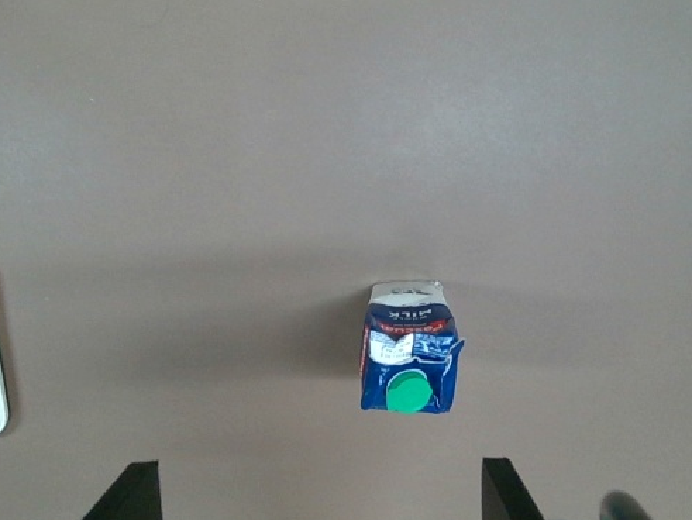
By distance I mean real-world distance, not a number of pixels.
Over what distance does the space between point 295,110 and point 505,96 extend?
214 millimetres

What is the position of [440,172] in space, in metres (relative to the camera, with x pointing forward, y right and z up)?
(0.565, 0.098, 0.090)

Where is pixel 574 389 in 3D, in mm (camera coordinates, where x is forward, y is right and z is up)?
(593, 252, -143)

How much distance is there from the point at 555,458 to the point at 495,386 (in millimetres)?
112

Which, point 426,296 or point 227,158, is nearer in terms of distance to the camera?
point 426,296

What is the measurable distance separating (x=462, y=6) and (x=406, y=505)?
1.788ft

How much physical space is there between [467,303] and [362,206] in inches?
6.03

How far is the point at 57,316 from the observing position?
2.006 feet

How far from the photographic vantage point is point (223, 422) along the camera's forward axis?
0.621m

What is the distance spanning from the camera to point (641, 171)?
55.4cm

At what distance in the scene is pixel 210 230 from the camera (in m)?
0.588

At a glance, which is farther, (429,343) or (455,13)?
(455,13)

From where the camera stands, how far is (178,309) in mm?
603

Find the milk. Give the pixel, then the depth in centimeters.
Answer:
(408, 367), 39.5 centimeters

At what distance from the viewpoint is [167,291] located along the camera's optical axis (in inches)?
23.64

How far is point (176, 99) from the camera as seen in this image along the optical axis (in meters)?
0.568

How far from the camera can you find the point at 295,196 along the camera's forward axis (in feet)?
1.895

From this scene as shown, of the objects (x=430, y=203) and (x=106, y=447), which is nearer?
(x=430, y=203)
